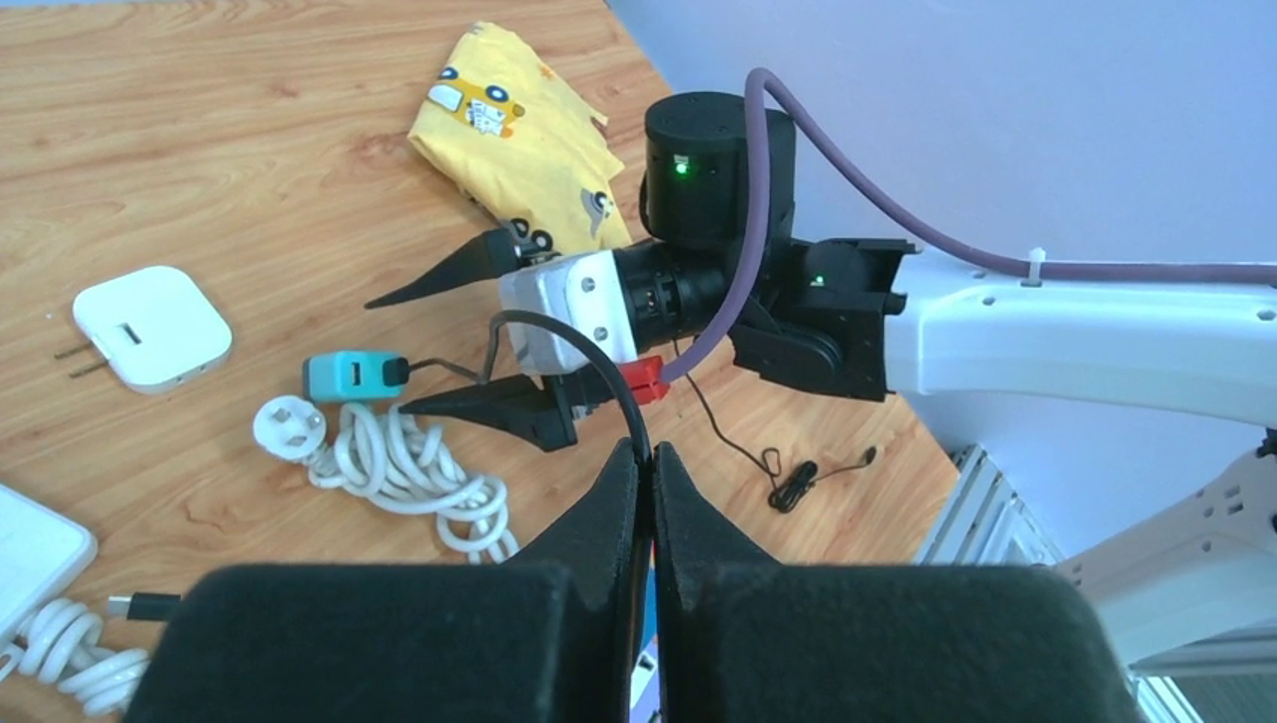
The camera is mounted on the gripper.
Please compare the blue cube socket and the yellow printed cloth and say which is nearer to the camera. Between the yellow printed cloth and the blue cube socket, the nearer to the camera turns out to be the blue cube socket.
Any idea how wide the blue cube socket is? The real width of the blue cube socket is roughly 2.7 cm.
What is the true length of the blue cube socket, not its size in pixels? End to end, the blue cube socket spans about 5.9 cm.
